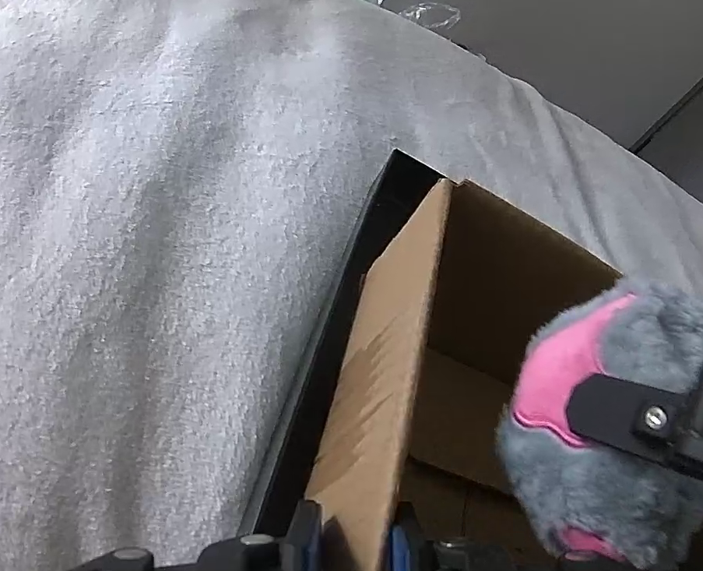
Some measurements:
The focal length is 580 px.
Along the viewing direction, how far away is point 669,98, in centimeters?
Point 669,98 sits about 145.2 centimeters away.

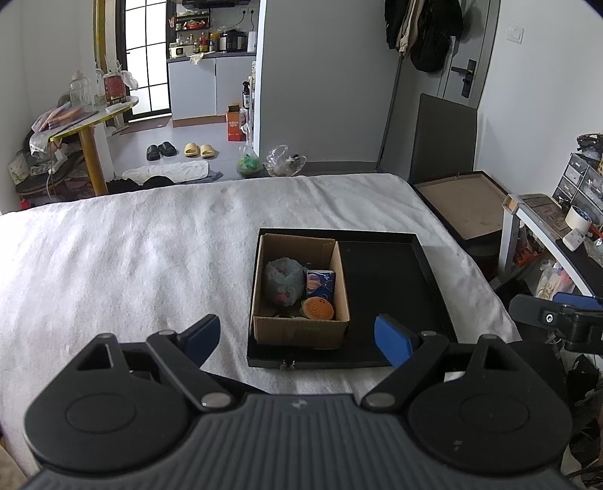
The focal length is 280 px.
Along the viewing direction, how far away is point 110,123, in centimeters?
Point 110,123 sits about 238.3 centimeters away.

